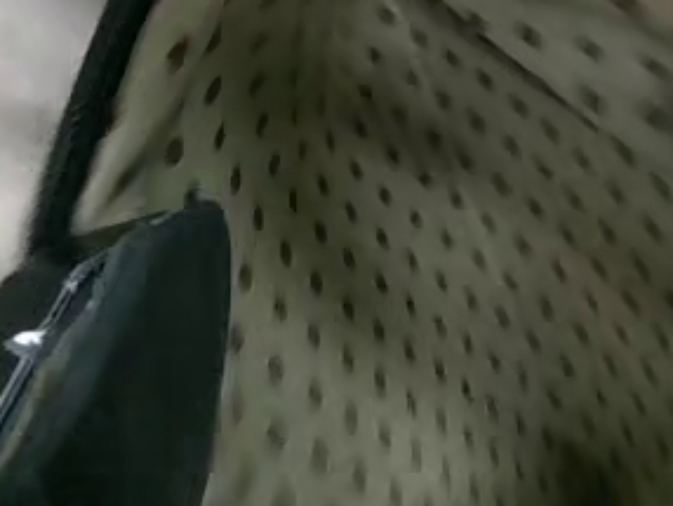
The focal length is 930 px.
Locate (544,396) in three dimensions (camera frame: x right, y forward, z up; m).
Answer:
(0.039, 0.174, -0.027)

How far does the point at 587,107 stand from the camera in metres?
0.120

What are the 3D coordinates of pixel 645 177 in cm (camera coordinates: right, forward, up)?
(4.5, 13.2, 1.1)

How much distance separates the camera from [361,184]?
0.546 feet

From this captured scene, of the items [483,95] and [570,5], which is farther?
[483,95]

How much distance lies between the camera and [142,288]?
79mm

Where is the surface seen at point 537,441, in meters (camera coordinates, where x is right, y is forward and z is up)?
(0.038, 0.174, -0.035)

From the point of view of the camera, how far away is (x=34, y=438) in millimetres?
64

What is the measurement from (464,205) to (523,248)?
0.013 metres

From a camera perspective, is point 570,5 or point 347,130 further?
point 347,130

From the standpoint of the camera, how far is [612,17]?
0.097 m

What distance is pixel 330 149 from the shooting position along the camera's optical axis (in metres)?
0.161

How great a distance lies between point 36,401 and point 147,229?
22 millimetres

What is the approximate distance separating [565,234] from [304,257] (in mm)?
46

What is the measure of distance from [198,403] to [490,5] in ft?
0.200

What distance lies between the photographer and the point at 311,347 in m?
0.154

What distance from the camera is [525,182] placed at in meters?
0.162

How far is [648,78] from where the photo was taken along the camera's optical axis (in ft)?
0.335

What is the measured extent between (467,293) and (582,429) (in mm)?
37

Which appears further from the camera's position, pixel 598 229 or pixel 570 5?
pixel 598 229

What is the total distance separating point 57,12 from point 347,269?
0.065 m
